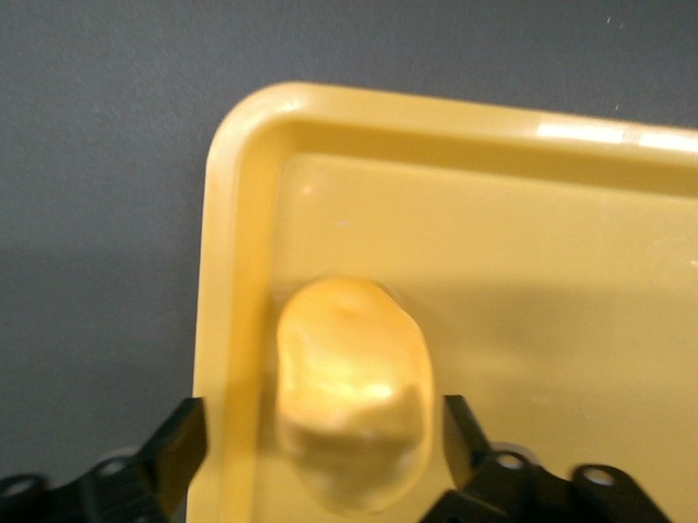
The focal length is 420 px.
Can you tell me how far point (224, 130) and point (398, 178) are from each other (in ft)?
0.262

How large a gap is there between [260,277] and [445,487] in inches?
5.78

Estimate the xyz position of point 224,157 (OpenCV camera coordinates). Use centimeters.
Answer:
(-5.2, -4.4, 17.0)

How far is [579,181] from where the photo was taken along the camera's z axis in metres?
0.197

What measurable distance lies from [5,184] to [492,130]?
224 mm

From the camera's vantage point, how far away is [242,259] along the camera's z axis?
0.183m

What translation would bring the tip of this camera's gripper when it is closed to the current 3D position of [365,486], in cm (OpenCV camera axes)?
(1.6, 2.7, 0.6)

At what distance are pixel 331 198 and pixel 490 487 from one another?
138mm

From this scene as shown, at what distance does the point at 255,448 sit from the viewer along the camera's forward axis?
0.216 meters

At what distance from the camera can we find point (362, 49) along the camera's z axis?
0.192 m

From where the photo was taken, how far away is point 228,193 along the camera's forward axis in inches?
6.76

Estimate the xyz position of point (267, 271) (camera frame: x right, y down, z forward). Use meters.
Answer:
(-0.040, 0.003, 0.202)

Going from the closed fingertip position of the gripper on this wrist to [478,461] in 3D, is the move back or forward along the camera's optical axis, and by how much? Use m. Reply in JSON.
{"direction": "back", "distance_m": 0.050}

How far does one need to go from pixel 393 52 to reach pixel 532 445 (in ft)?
0.678

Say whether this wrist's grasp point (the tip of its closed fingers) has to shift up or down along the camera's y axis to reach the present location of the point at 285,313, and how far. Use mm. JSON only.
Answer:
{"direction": "up", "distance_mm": 42}

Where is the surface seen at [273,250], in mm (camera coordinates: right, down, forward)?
(-38, -8, 202)

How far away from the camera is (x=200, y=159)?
0.198m

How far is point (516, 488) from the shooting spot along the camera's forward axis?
0.097 metres

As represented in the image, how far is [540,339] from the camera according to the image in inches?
8.27

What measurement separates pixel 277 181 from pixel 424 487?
174mm

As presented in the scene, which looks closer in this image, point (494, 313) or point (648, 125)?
point (648, 125)

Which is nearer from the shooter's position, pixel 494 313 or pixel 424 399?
pixel 424 399

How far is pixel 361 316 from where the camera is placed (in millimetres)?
178

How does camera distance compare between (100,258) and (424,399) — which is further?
(100,258)

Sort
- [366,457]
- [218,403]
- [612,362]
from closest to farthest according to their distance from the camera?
[366,457], [218,403], [612,362]

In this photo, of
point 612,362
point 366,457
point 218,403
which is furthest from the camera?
point 612,362

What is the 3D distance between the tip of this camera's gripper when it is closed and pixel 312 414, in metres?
0.007
